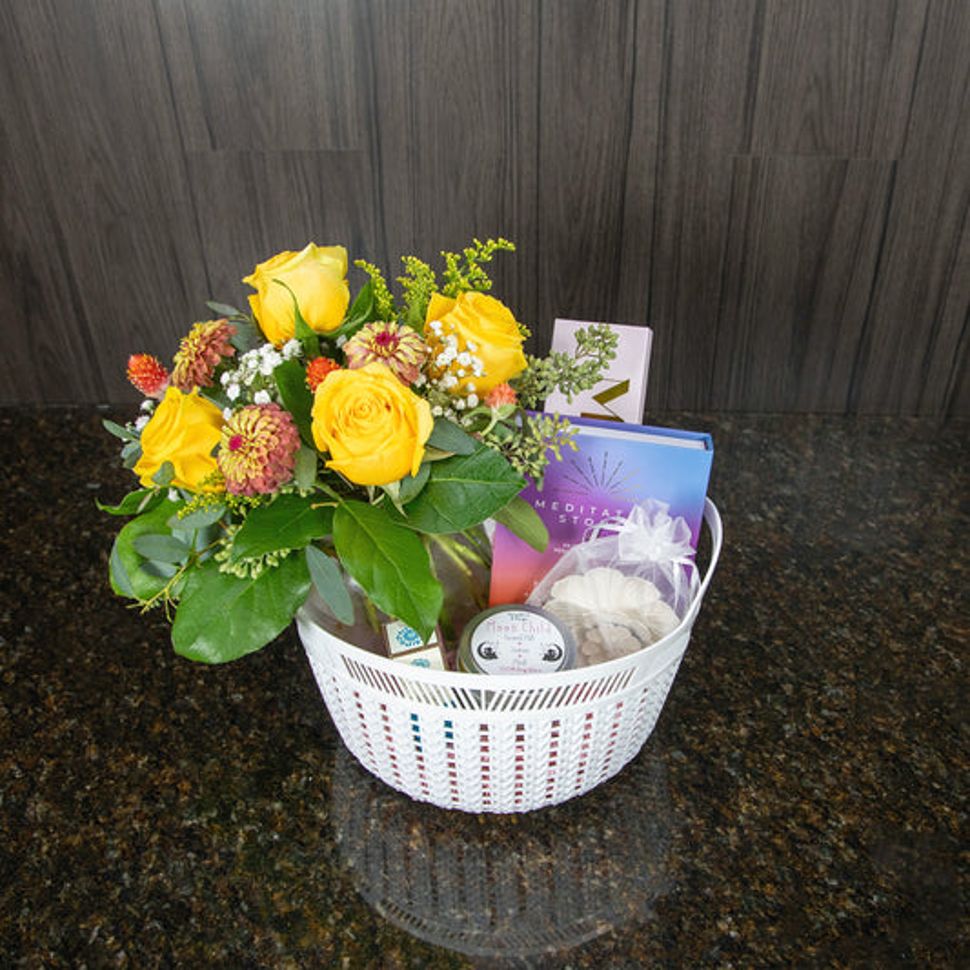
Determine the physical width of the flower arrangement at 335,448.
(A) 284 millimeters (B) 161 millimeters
A
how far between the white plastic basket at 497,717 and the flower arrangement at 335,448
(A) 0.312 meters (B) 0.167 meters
B
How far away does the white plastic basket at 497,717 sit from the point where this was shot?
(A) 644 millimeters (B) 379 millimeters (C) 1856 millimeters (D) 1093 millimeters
A
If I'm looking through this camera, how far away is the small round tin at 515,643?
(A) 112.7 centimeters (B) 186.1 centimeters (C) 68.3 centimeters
C
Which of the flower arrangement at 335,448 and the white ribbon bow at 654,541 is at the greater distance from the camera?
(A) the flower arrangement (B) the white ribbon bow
B
